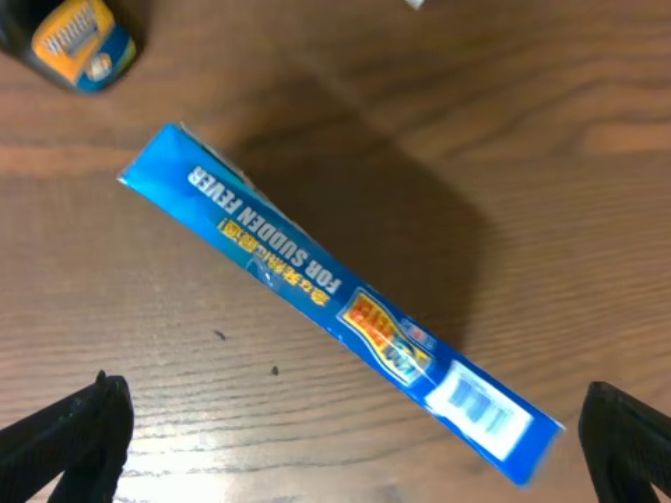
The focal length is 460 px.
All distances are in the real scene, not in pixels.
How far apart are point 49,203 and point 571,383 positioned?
11.99 inches

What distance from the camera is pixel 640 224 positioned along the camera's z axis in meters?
0.259

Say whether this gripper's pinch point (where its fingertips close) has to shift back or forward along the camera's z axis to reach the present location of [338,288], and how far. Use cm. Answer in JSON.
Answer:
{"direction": "forward", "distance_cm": 5.0}

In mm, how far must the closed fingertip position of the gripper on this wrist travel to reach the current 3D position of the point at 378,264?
160

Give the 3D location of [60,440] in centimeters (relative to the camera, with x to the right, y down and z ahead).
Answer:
(-4.5, 3.1, 7.6)

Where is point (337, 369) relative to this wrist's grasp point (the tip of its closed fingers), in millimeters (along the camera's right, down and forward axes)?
(-3, 30, 155)

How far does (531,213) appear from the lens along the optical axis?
0.255 metres

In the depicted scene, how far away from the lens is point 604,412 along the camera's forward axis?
85mm

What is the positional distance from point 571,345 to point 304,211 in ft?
0.564

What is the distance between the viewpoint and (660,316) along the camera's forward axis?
0.851ft

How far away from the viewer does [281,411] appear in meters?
0.248

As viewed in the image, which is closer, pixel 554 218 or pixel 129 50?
pixel 129 50

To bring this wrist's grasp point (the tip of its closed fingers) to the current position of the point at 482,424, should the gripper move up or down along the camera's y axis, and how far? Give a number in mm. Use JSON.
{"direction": "down", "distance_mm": 22}

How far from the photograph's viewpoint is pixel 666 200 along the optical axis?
10.22 inches

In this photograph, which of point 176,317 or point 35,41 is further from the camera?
point 176,317

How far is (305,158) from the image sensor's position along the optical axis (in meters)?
0.249

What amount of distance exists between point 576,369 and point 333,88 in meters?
0.213

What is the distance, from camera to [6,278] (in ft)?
0.793

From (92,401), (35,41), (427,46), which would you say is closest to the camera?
(92,401)

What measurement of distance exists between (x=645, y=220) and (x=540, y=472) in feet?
0.527

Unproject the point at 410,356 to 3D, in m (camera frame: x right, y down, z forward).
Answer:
(0.024, 0.034, 0.145)

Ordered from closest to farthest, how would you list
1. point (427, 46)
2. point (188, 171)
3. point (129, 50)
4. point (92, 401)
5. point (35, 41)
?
point (92, 401)
point (188, 171)
point (35, 41)
point (129, 50)
point (427, 46)

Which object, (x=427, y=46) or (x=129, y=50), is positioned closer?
(x=129, y=50)

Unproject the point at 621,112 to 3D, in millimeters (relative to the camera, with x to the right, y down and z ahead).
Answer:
(169, -82, 258)

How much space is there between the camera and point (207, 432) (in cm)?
24.6

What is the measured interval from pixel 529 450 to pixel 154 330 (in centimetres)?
18.9

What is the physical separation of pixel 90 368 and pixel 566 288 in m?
0.266
